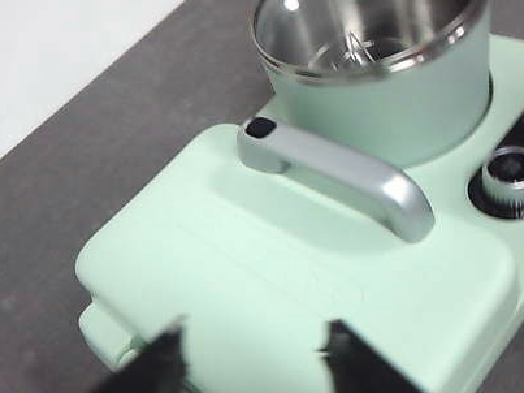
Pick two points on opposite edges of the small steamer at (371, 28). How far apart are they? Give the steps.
True span ≈ 16.1 cm
Opposite edges: (254, 14), (487, 42)
Apparent span = √((487 - 254)² + (42 - 14)²) = 235 px
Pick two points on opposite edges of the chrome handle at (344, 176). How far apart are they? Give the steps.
True span ≈ 13.8 cm
Opposite edges: (240, 127), (434, 219)
Apparent span = √((434 - 240)² + (219 - 127)²) = 215 px
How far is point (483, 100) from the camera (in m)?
0.411
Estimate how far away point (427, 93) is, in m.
0.367
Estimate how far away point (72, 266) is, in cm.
53.7
